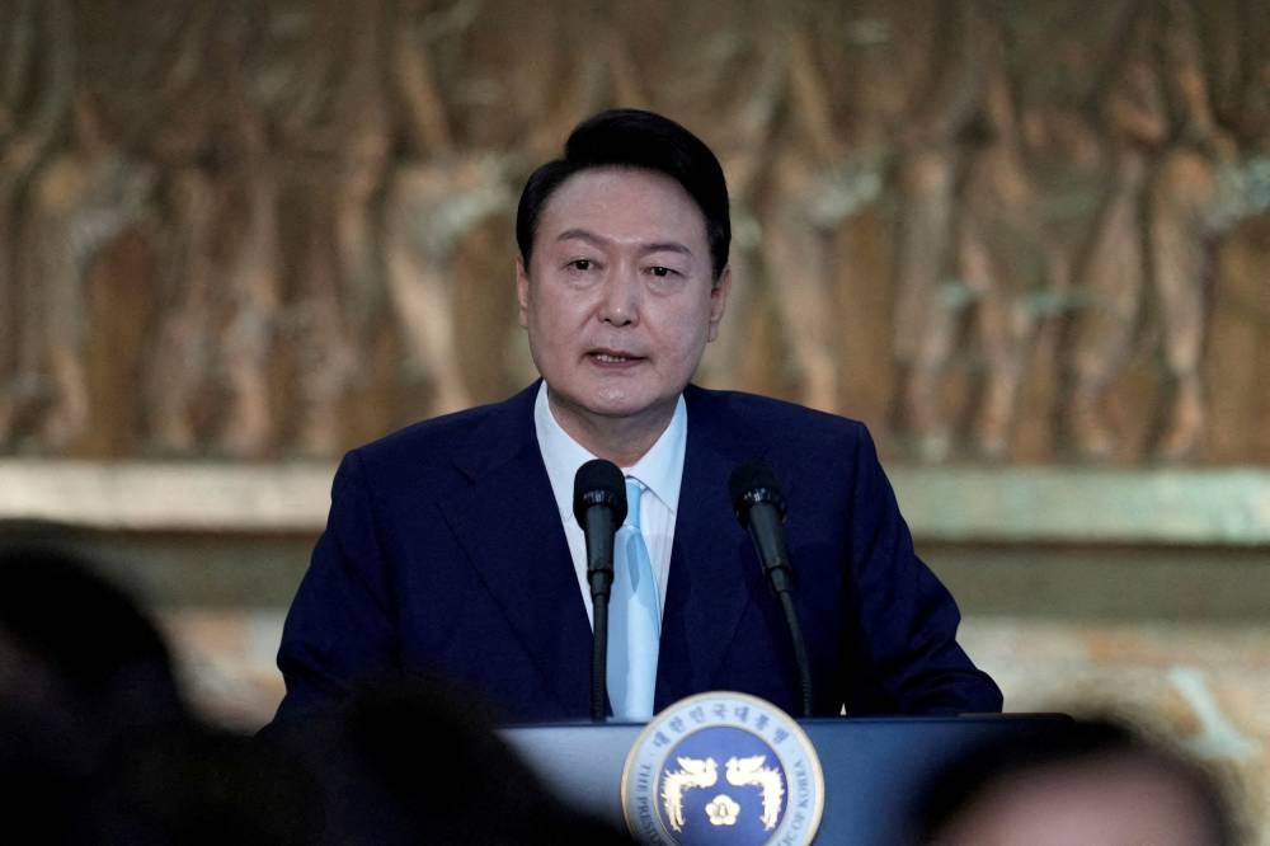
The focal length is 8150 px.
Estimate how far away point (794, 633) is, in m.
5.97
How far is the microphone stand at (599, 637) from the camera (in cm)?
594.5
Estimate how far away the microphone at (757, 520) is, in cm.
601.1
